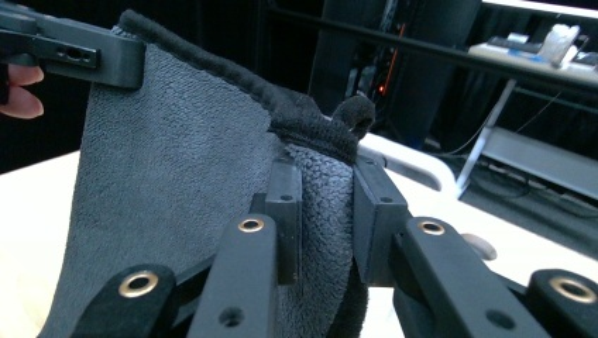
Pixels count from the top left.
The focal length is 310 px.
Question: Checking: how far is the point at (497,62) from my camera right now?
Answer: 89.0 centimeters

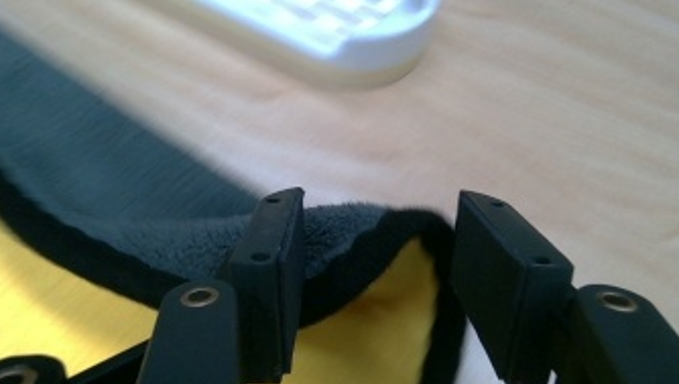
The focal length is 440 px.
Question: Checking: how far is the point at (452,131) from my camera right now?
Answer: 17.1 centimeters

